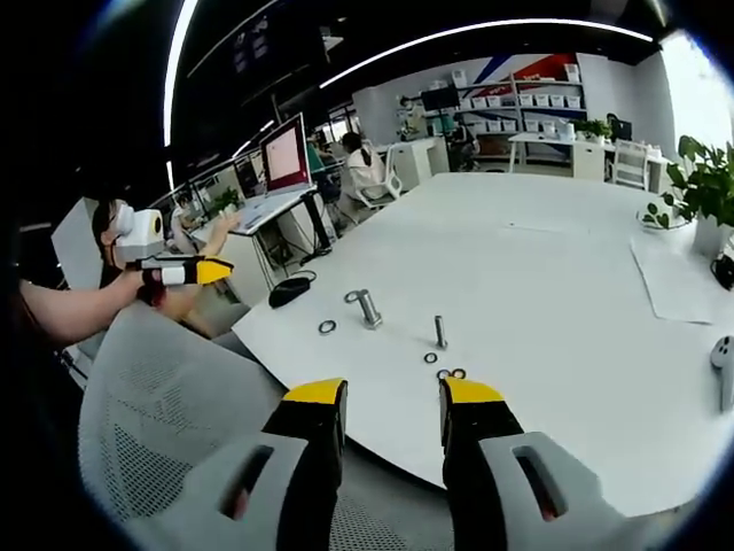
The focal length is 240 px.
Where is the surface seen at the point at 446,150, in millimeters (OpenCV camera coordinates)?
(1119, -2200, 3819)

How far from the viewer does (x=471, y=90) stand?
4205 millimetres

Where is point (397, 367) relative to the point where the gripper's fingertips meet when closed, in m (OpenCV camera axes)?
(0.007, 0.076, 0.193)

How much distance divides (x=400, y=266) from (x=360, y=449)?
38.5 cm

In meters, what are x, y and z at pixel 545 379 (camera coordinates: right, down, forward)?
(0.202, 0.132, 0.232)

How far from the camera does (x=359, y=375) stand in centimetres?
32.5

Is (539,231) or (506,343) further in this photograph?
(539,231)

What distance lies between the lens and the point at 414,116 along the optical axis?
4325 millimetres

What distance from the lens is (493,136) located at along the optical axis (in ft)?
14.435

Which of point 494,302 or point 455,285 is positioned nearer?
point 494,302

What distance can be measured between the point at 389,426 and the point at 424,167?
404.3 centimetres

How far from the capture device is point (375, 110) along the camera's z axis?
496.1 centimetres

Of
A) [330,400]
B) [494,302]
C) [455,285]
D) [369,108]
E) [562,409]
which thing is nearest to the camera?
[330,400]

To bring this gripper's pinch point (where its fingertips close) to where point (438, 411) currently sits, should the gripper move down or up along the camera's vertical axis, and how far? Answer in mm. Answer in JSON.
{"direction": "down", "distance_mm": 108}

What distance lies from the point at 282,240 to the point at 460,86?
213.64 inches

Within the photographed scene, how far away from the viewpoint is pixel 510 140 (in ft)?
7.944

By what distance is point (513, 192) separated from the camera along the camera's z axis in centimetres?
75.5

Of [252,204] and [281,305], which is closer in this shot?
[281,305]

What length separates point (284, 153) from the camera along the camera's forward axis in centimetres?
72.0

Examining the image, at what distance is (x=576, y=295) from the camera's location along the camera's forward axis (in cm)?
31.7

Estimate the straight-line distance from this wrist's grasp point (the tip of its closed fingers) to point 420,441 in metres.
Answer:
0.166

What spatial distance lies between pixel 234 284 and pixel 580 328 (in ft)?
7.489

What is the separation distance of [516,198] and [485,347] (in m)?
0.624

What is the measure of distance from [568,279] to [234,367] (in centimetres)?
60.6

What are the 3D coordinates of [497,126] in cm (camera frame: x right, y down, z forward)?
(253.7, -330.4, 425.1)

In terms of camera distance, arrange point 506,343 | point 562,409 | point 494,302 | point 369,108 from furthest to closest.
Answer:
point 369,108
point 494,302
point 506,343
point 562,409

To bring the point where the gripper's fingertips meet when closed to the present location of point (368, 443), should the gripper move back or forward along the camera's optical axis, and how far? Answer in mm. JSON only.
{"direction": "forward", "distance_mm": 106}
